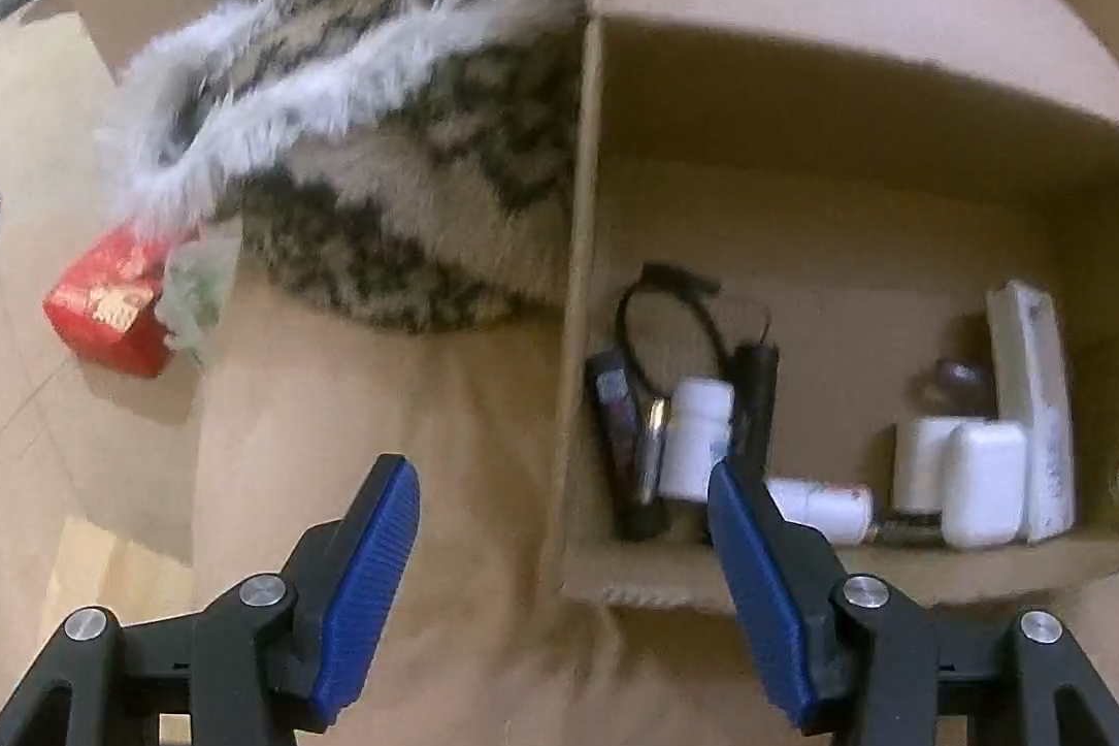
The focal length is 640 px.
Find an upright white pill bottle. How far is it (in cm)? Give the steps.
Pixel: (698, 440)
Endpoints: (687, 501), (707, 378)
Apparent size = sqrt((707 - 687)**2 + (501 - 378)**2) = 125 px
Actual size ~ 5.0 cm
Distance = focal length * actual size / apparent size = 640 * 5.0 / 125 = 25.6 cm
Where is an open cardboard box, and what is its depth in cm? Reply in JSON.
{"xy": [880, 135], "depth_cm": 24.5}
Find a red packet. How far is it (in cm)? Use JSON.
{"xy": [106, 300], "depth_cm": 74.4}
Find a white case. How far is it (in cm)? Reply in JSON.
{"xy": [983, 484], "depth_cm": 21.4}
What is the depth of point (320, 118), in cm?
26.1
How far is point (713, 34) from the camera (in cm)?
19.9
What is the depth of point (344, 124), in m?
0.26
